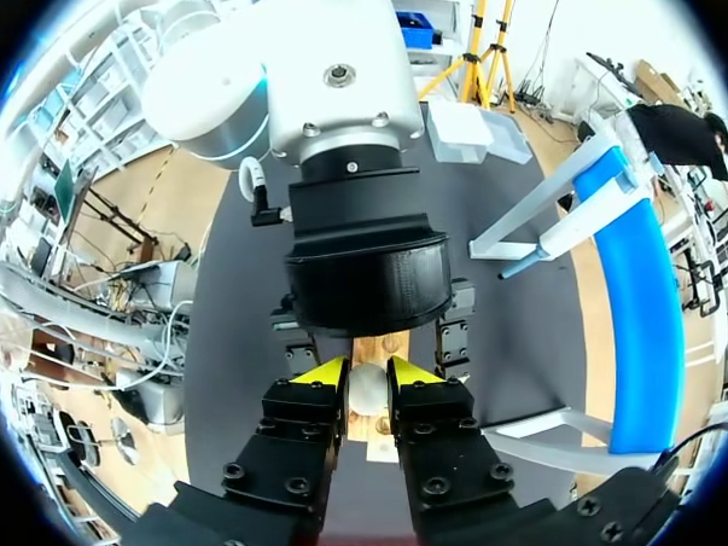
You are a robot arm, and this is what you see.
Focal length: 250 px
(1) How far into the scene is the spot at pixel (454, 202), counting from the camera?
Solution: 41.2 cm
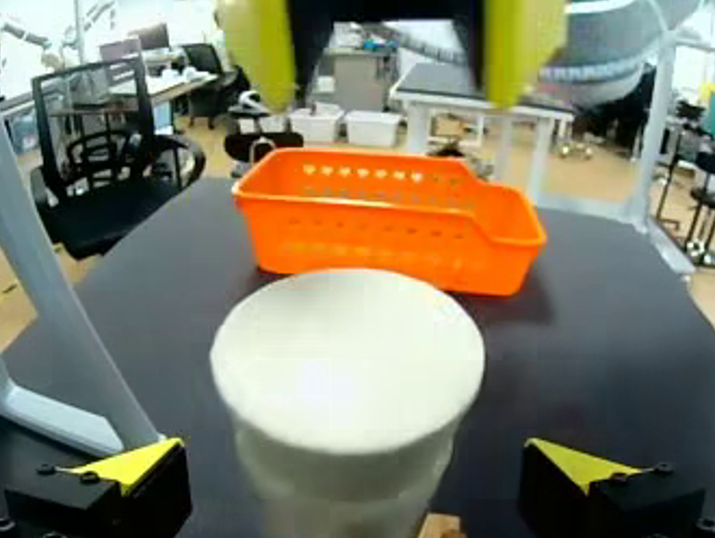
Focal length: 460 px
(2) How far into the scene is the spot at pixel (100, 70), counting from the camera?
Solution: 135.9 cm
